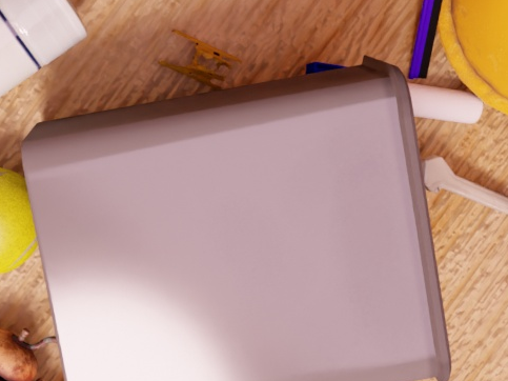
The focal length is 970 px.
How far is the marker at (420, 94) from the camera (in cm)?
68.6
